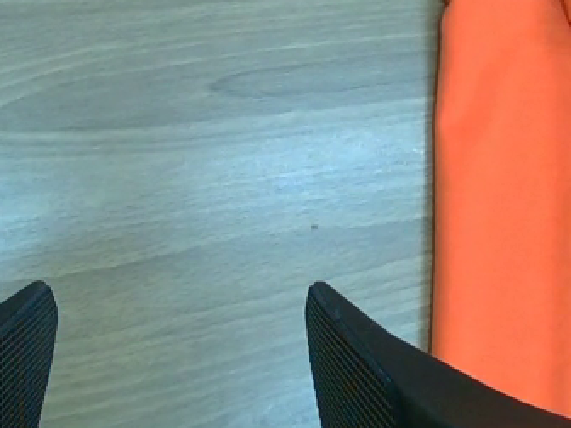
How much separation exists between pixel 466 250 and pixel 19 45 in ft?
0.712

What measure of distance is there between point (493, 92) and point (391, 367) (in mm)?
258

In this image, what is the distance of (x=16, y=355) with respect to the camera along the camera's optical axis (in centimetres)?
11.3

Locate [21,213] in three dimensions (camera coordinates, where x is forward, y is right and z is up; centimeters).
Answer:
(25.6, -10.6, 0.0)

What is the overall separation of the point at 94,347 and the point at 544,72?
0.248 meters

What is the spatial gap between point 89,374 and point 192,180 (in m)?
0.091

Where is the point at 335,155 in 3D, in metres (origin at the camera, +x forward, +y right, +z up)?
(0.304, 0.022, 0.026)

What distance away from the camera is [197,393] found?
277 mm

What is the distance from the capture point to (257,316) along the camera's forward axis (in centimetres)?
28.8

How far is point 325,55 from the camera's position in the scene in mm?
305

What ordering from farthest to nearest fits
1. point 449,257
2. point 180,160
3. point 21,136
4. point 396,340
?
point 449,257 > point 180,160 > point 21,136 > point 396,340

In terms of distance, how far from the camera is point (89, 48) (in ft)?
0.883

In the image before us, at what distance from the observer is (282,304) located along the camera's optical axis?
0.292 metres

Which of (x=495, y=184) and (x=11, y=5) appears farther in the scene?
(x=495, y=184)

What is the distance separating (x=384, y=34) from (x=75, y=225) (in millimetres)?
166

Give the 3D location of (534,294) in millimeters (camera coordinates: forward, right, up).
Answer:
(329, 116, -38)

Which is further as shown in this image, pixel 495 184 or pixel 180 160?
pixel 495 184

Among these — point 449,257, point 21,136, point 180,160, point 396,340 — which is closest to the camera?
point 396,340

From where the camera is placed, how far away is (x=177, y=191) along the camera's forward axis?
0.279m

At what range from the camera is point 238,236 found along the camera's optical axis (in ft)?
0.940

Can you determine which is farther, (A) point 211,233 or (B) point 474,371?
(B) point 474,371

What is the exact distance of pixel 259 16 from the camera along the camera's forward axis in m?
0.296
